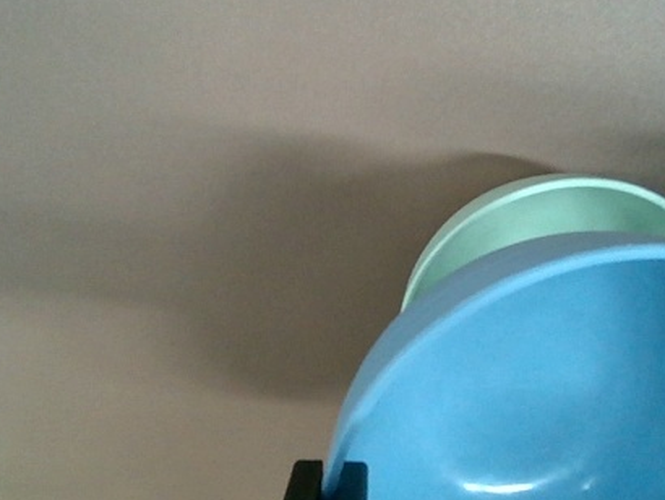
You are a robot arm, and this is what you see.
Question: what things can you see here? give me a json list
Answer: ["blue bowl", "light green bowl", "black gripper fingers", "plain beige-brown surface"]

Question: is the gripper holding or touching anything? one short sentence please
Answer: it looks to have the rim of the blue bowl between its fingers.

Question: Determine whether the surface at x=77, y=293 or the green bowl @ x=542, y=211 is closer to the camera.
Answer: green bowl @ x=542, y=211

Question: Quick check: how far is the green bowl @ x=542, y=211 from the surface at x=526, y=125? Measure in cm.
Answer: 4.4

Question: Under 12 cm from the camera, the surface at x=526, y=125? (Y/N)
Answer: N

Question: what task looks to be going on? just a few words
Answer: picking up or placing a blue bowl

